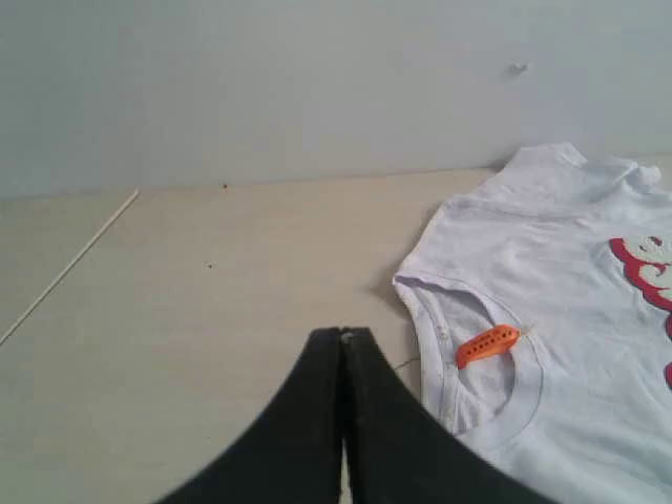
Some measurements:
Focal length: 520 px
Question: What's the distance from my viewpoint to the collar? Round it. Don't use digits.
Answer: forty-one centimetres

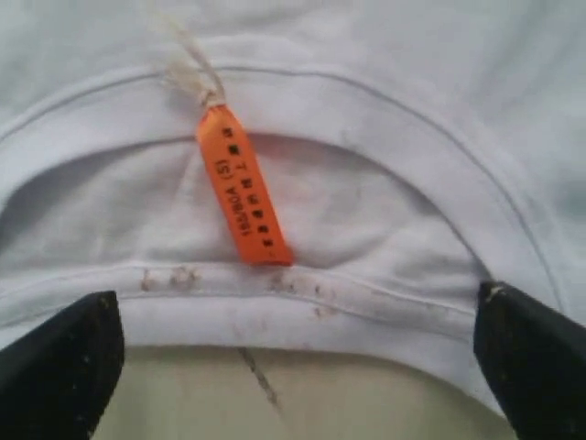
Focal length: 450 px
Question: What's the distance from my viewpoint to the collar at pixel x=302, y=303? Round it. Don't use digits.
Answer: fifteen centimetres

